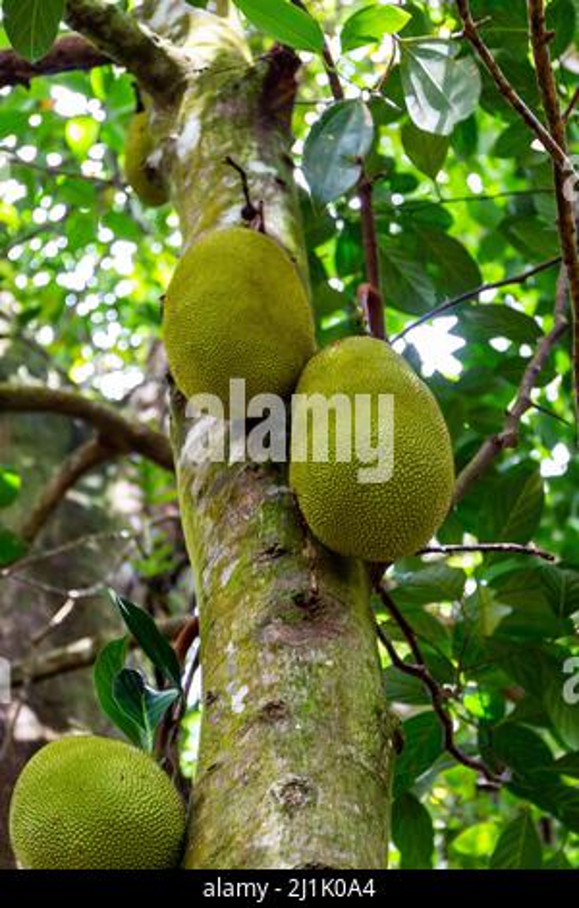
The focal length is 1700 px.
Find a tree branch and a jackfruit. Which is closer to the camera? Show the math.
Tree branch: at (520, 400), depth ≈ 310.1 cm
Jackfruit: at (398, 441), depth ≈ 245.8 cm
Compare the depths: 245.8 < 310.1
Closer: jackfruit
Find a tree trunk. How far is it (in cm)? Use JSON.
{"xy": [267, 555], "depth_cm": 250.1}
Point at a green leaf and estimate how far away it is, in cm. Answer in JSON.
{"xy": [107, 686], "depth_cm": 264.9}
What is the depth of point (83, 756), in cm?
229.4
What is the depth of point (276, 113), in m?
3.27
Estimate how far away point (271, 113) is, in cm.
326.4
